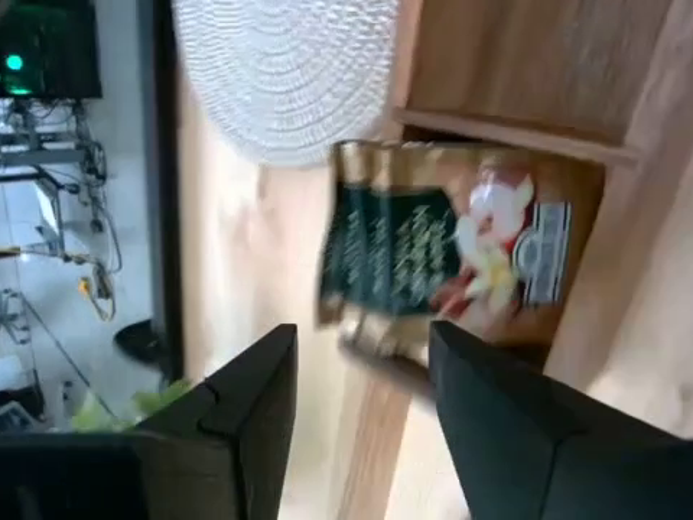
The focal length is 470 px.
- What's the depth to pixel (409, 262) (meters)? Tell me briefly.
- Along the camera's viewing axis, pixel (409, 262) is 0.149 meters out.
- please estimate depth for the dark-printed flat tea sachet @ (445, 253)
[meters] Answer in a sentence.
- The dark-printed flat tea sachet @ (445, 253) sits 0.148 meters from the camera.
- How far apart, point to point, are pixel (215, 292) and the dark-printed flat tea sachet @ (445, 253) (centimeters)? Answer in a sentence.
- The vector from pixel (215, 292) to the dark-printed flat tea sachet @ (445, 253) has a length of 24.0 centimeters.
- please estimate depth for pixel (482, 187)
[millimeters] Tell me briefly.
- The distance between the lens and pixel (482, 187) is 145 millimeters.
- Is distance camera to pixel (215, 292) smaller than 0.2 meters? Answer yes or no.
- no
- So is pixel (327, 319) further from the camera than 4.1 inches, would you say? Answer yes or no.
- yes
